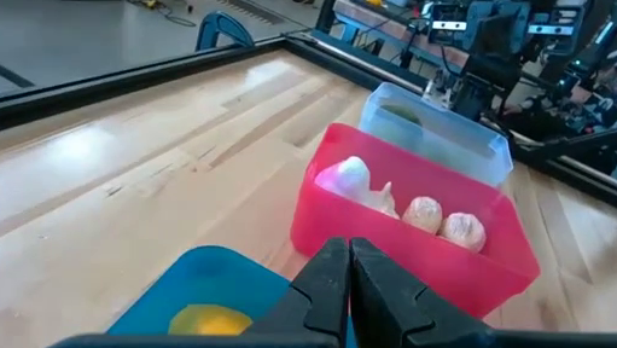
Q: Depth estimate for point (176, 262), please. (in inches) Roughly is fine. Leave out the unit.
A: 7
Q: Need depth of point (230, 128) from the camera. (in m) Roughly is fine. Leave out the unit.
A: 0.44
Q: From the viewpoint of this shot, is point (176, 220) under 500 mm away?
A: yes
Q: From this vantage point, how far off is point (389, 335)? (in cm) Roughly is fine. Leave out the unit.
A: 7
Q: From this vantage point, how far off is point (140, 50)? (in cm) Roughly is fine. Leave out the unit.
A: 278
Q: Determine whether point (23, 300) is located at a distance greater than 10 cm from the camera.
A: yes
